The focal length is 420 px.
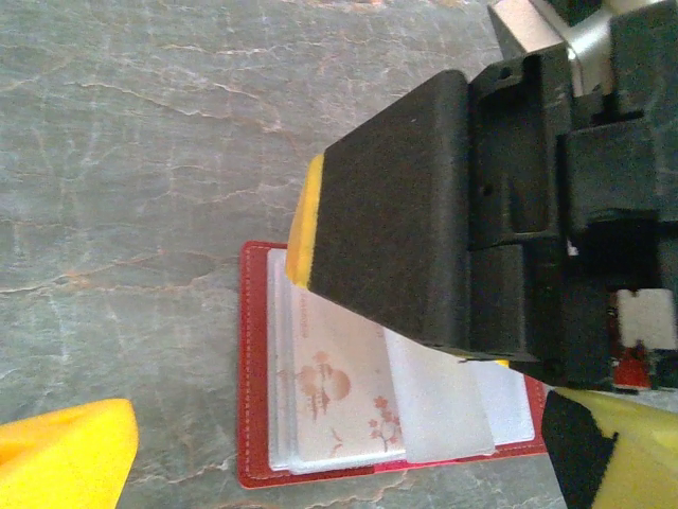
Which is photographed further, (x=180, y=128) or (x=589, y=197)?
(x=180, y=128)

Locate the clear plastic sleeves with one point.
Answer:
(440,407)

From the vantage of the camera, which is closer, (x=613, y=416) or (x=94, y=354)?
(x=613, y=416)

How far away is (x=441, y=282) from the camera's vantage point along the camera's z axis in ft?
0.25

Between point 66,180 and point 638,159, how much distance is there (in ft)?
0.68

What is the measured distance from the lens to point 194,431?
16.8cm

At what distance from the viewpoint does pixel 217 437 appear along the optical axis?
0.17 meters

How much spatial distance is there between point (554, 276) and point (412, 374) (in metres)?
0.13

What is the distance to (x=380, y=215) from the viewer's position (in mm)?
87

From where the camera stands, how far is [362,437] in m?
0.18

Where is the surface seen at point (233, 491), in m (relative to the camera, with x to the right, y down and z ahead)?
(-0.040, 0.094, 0.165)

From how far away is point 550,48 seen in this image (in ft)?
0.27

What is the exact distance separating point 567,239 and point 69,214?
0.625 feet

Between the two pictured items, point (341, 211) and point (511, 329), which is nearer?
point (511, 329)

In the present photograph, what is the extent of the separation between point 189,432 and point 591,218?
0.529ft

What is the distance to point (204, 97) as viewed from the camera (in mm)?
222

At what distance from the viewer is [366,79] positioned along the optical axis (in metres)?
0.26

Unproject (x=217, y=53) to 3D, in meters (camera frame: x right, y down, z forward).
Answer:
(-0.066, -0.114, 0.234)
